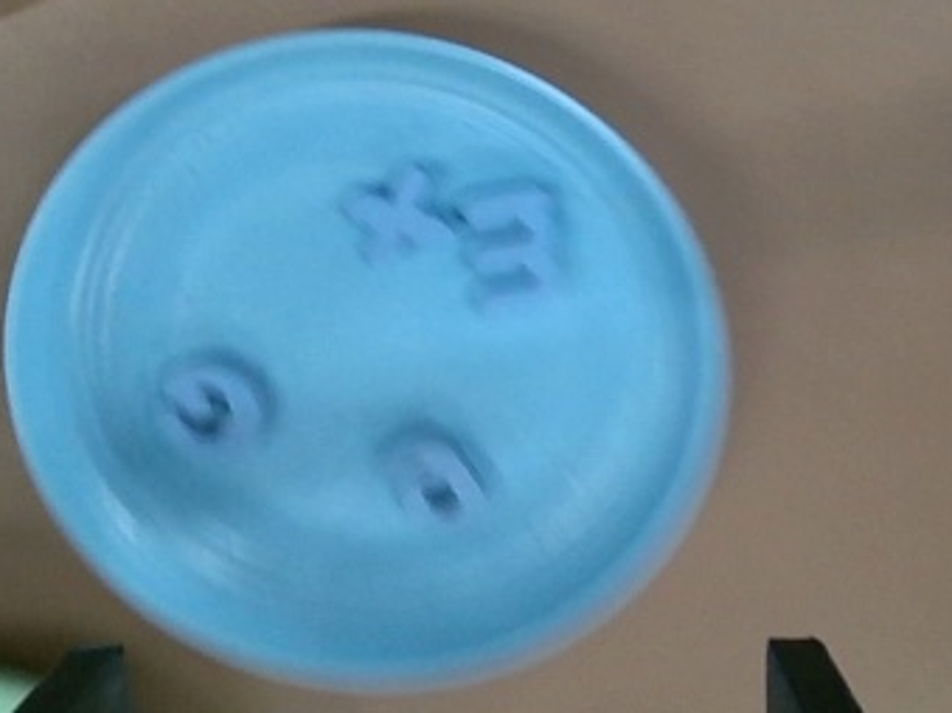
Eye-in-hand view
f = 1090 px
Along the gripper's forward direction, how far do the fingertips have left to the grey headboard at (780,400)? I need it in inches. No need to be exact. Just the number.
Not in the image.
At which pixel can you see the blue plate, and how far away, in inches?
(599,380), 13 in
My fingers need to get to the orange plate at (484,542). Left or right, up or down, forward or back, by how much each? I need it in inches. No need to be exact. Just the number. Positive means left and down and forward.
No orange plate visible.
